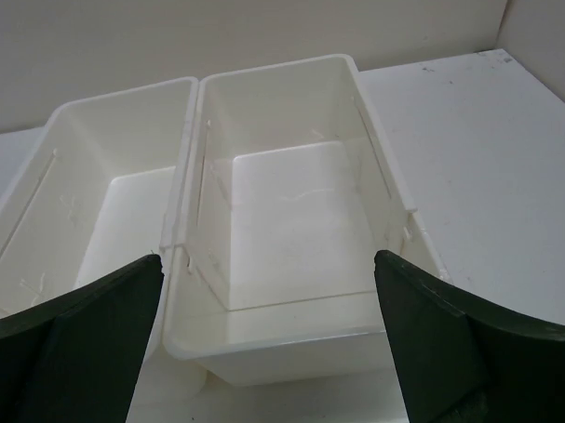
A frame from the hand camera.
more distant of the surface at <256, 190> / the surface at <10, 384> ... the surface at <256, 190>
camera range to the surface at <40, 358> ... 0.074 m
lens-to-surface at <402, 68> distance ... 0.491 m
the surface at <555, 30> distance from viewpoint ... 0.396 m
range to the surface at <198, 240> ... 0.239 m
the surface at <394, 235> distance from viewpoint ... 0.238 m
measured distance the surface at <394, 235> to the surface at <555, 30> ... 0.346 m
